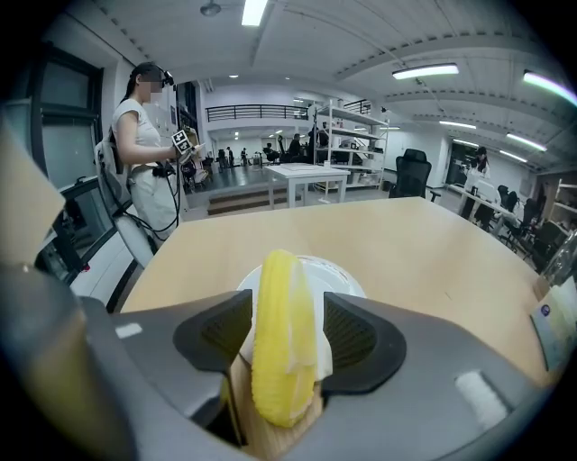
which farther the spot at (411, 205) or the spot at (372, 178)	the spot at (372, 178)
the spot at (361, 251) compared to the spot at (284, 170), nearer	the spot at (361, 251)
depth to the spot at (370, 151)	285 cm
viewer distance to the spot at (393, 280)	16 cm
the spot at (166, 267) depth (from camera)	18 cm
